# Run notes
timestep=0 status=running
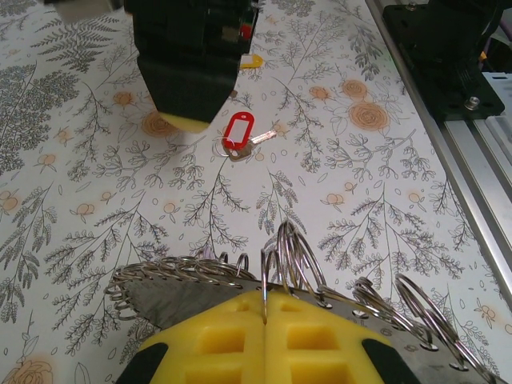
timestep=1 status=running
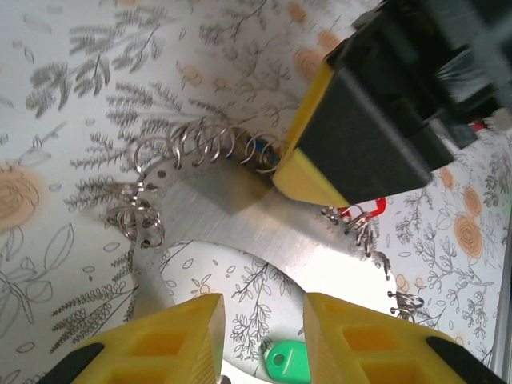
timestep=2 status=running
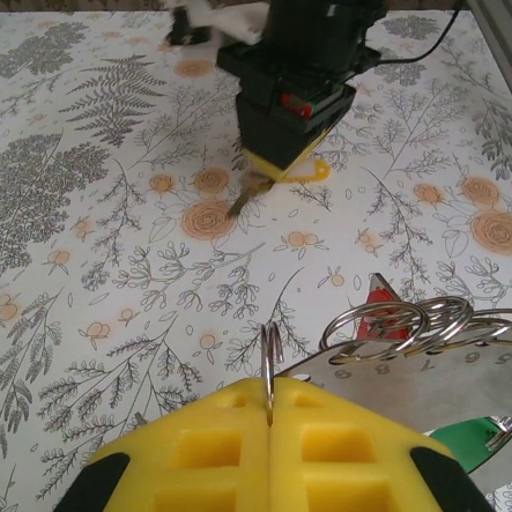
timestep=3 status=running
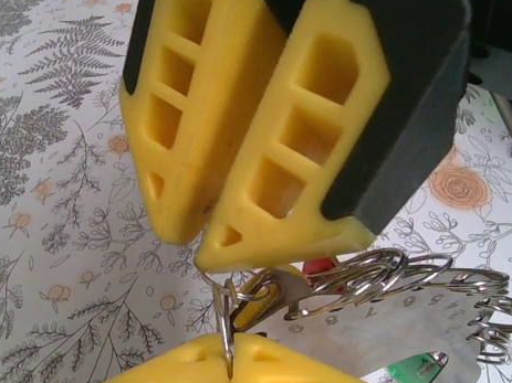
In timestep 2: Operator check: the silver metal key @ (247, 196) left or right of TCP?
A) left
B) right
A)
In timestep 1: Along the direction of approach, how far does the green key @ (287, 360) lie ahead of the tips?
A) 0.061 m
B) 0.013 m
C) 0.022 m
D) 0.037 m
D)
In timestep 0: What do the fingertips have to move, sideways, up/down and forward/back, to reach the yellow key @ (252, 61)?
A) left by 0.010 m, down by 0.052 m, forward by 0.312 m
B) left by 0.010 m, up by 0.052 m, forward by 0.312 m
B)
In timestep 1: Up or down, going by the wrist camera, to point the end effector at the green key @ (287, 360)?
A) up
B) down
B)
